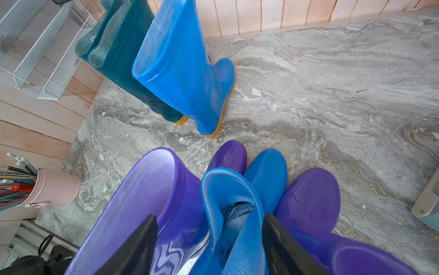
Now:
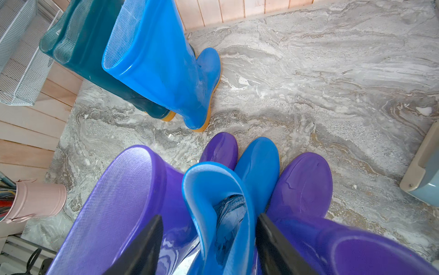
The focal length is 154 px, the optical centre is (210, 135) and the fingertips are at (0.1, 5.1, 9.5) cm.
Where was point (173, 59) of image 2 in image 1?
[194, 69]
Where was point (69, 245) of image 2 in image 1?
[97, 231]
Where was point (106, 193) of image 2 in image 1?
[130, 187]
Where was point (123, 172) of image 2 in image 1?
[146, 170]
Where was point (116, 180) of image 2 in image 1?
[139, 177]
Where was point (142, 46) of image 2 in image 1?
[168, 57]
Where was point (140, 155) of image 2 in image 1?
[162, 156]
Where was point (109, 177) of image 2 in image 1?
[135, 174]
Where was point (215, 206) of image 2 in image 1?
[222, 210]
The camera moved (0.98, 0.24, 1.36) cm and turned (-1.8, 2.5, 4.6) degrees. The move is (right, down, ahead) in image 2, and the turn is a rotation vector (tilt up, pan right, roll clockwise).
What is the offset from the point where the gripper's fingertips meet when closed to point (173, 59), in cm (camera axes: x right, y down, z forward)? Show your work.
In image 1: (194, 69)
Lens distortion: small
With the camera's turn undone = (194, 69) rotated by (1.8, -2.5, -4.6) degrees = (181, 65)
Shift in x = 181 - 173 = 8 px, too small to triangulate
Estimated depth ~ 23.6 cm
Right of the camera ~ -5.6 cm
Down from the camera ~ -10.9 cm
Offset = (right, down, depth) - fingertips = (-5.6, -10.9, 23.6) - (0.1, 5.1, 9.5) = (-5.7, -16.0, 14.1) cm
Is that point where the fingertips would close? no
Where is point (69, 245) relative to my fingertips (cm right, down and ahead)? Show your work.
In image 1: (97, 231)
Lens distortion: small
With the camera's turn undone = (97, 231) rotated by (1.8, -2.5, -4.6) degrees = (97, 236)
Shift in x = 97 - 69 = 28 px
Pixels from centre = 97 - 210 = -113 px
Depth = (focal length * move right - pixels from centre * move ahead) / shift = (154 * 0.98 - (-113) * 1.36) / 28 = (150.92 - (-153.68)) / 28 = 304.6 / 28 = 10.9 cm
Right of the camera ~ -10.0 cm
Down from the camera ~ 7.3 cm
Offset = (right, down, depth) - fingertips = (-10.0, 7.3, 10.9) - (0.1, 5.1, 9.5) = (-10.1, 2.2, 1.4) cm
Is that point where the fingertips would close? no
